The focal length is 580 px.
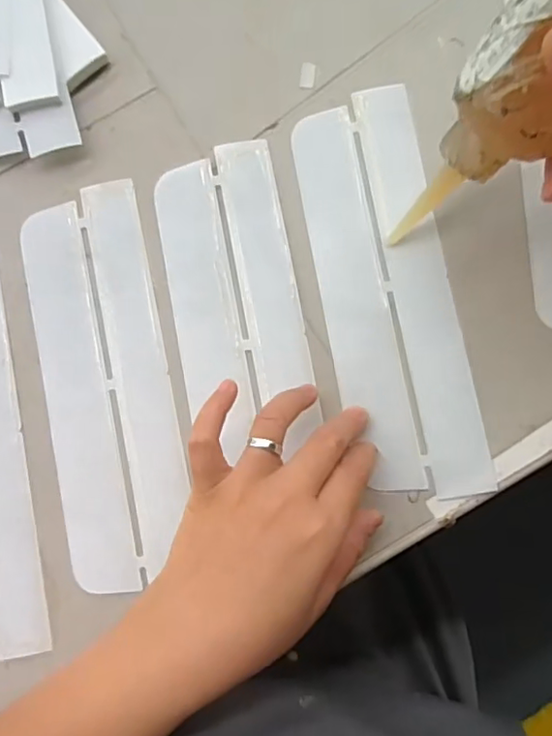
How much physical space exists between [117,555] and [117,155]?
22.5 centimetres

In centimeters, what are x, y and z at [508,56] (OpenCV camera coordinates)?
(9.2, -12.3, 24.3)

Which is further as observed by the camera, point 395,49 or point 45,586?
point 395,49

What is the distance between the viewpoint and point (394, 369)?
1.039 feet

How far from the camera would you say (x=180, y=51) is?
34.3 centimetres

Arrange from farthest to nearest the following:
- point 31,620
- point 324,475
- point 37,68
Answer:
point 37,68 → point 31,620 → point 324,475

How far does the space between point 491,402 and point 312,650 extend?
24.3 centimetres

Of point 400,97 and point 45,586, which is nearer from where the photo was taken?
point 45,586

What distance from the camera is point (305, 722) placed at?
24.9 centimetres

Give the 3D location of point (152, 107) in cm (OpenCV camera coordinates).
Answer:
(-7.2, -15.0, 33.8)

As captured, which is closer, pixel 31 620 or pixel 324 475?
pixel 324 475

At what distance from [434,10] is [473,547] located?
0.622 metres

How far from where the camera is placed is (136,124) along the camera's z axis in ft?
1.104

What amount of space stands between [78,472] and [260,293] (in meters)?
0.138

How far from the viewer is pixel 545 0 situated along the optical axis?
0.228 metres

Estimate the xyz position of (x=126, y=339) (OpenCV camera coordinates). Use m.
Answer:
(-0.084, -0.015, 0.318)

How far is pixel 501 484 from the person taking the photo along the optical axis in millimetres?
305

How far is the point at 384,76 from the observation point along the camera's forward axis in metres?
0.344

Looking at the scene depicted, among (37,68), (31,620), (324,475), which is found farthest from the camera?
(37,68)

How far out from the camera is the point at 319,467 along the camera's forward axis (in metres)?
0.256

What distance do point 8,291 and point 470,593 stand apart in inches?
27.03

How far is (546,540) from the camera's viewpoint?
0.734 metres

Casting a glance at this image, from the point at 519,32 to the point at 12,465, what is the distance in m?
0.309
